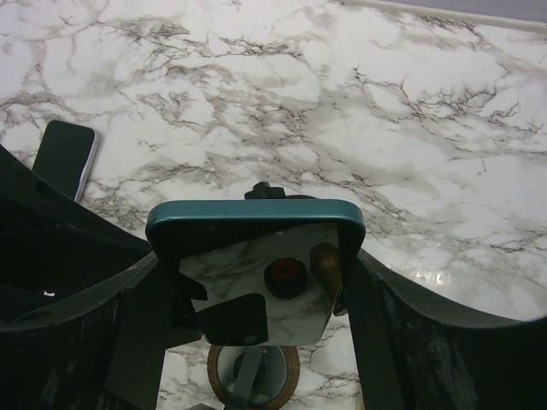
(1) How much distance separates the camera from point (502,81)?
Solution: 34.9 centimeters
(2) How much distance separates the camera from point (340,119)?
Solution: 36.6 centimeters
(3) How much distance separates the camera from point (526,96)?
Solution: 34.3 centimeters
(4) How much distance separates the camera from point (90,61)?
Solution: 42.0 centimeters
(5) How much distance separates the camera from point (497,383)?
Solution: 5.0 centimeters
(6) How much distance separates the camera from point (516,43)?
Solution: 35.3 centimeters
